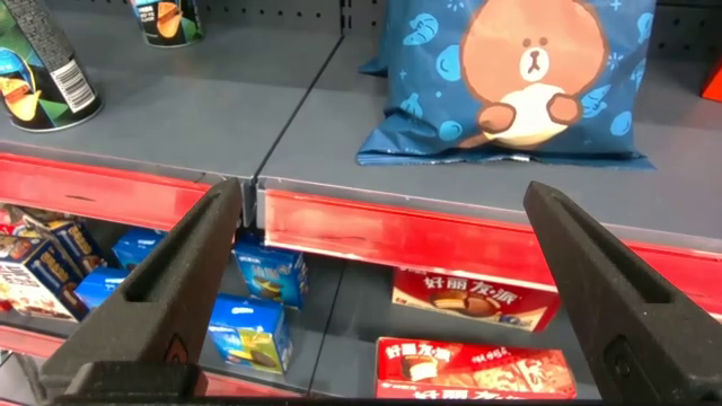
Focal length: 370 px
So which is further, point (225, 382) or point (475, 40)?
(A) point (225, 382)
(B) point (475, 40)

A

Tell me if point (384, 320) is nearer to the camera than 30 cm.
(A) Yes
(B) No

B

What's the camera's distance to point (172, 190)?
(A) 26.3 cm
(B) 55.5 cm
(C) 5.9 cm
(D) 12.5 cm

A

